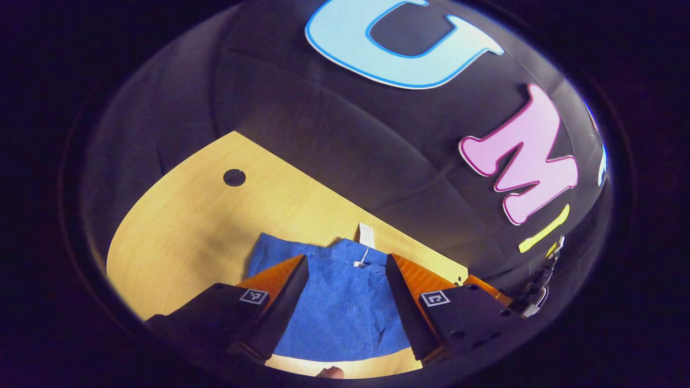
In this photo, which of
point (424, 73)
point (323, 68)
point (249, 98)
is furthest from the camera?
point (249, 98)

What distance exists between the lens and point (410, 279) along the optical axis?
0.318ft

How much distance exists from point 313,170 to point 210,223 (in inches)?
12.07

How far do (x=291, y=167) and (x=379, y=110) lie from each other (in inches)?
12.32

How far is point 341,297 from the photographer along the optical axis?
0.296 m

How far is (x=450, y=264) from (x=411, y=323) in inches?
26.69

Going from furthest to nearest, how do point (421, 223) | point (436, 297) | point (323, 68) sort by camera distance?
point (421, 223) → point (323, 68) → point (436, 297)

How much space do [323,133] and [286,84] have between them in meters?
0.157

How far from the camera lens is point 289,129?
1.289 ft

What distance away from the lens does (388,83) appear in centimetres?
24.4

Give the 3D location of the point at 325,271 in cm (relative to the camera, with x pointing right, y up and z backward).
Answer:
(-3.9, -17.9, -32.5)

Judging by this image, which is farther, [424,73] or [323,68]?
[323,68]

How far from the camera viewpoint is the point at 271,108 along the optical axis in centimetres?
35.5

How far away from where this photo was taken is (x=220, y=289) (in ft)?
0.215

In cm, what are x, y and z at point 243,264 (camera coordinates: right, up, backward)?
(-18.9, -14.8, -26.5)

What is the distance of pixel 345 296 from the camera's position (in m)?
0.300

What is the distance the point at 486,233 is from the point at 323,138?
1.864 ft

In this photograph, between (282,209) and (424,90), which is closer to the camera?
(424,90)

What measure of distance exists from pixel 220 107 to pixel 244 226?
43.9cm

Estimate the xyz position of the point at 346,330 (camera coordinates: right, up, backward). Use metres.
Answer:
(0.001, -0.282, -0.229)

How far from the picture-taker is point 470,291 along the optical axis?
0.209 feet

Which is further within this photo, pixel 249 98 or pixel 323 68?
pixel 249 98

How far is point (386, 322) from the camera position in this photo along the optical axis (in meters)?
0.271
